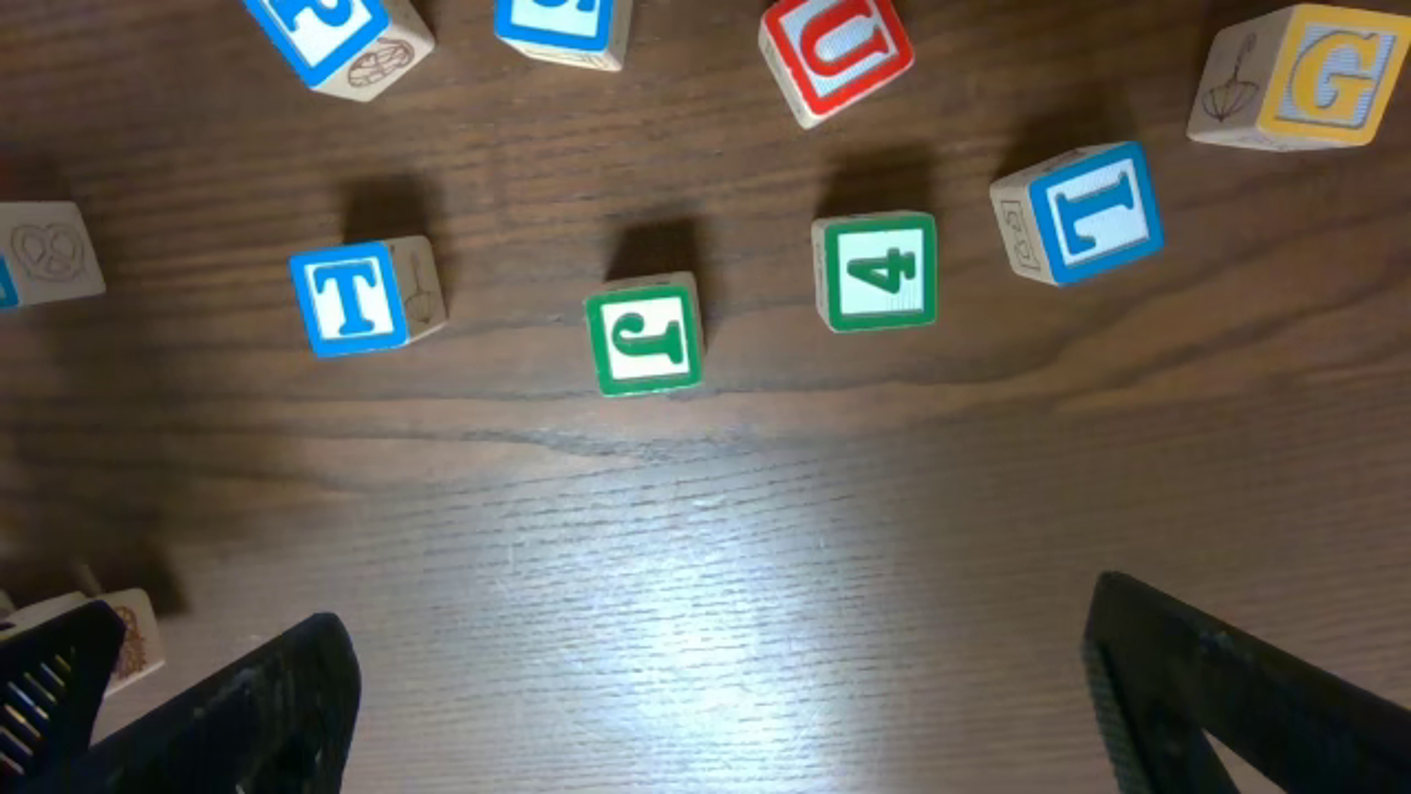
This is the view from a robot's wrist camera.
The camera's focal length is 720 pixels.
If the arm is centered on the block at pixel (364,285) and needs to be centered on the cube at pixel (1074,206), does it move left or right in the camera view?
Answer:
right
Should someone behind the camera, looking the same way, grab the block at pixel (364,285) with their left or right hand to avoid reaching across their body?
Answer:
left
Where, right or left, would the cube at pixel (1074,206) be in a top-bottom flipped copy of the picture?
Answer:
right
